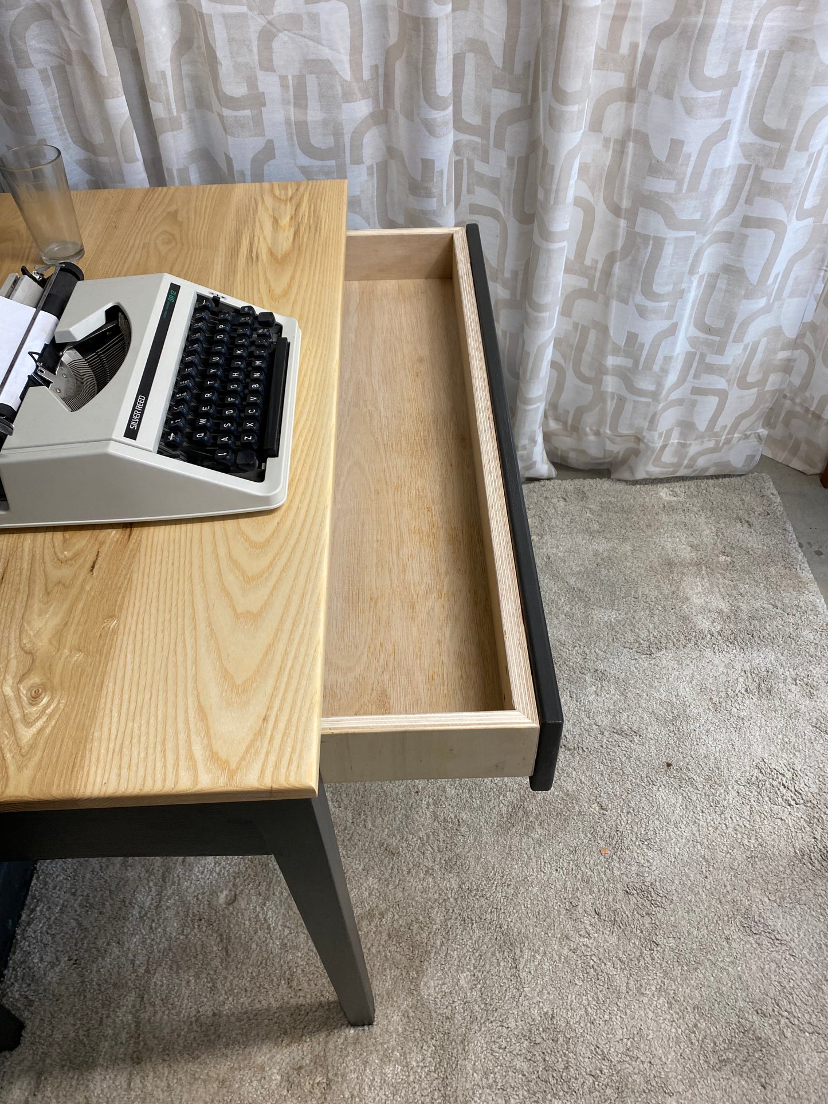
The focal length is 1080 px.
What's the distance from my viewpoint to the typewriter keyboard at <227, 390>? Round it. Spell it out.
One hundred forty-eight centimetres.
